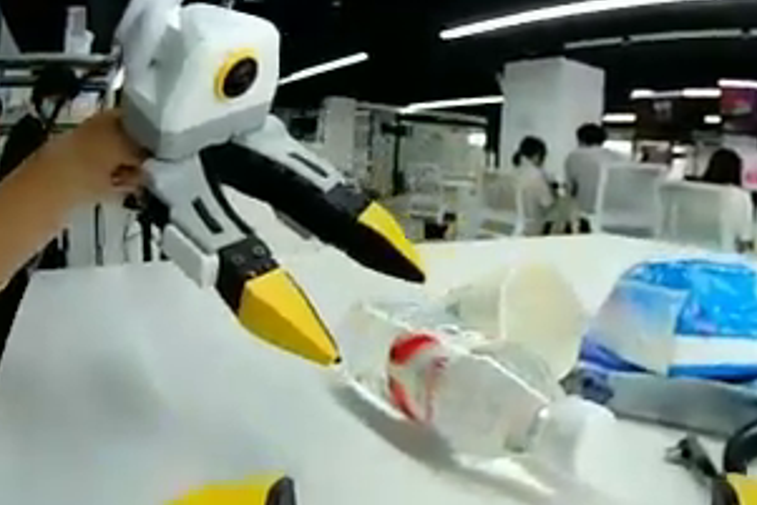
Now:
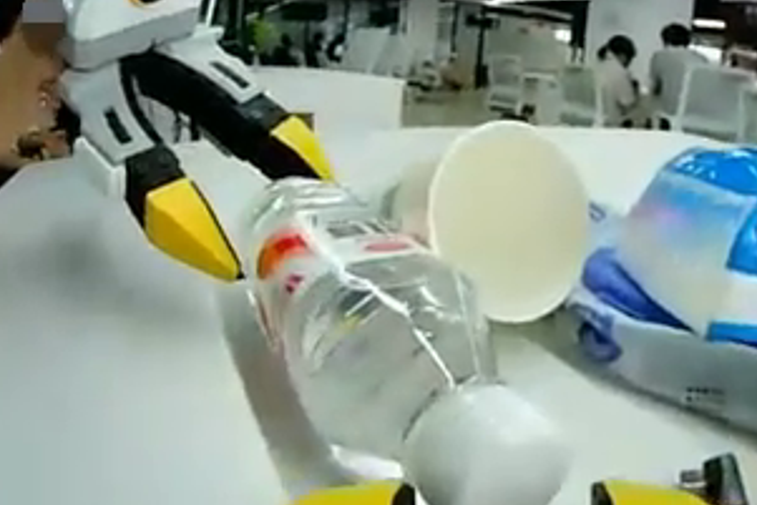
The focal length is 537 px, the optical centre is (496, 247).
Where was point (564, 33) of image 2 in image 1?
[478, 138]
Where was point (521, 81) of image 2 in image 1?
[441, 189]
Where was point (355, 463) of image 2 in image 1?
[484, 465]
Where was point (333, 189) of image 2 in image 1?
[418, 305]
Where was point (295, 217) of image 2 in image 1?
[410, 324]
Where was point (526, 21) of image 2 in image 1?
[440, 127]
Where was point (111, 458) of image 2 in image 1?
[316, 489]
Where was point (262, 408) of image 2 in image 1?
[404, 448]
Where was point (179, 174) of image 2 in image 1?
moved
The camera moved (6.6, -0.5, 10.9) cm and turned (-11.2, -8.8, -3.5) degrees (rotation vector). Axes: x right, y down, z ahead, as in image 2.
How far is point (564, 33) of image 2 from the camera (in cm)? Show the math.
Same point in image 1: (478, 138)
Lens distortion: too large to triangulate
Estimated depth: about 520.3 cm
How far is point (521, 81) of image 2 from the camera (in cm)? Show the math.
Same point in image 1: (441, 189)
Lens distortion: small
Without the rotation = (441, 189) rotated by (11.2, 8.8, 3.5) degrees = (530, 78)
Disparity in x = 530 - 521 = 9 px, too small to triangulate
Estimated depth: about 454.7 cm
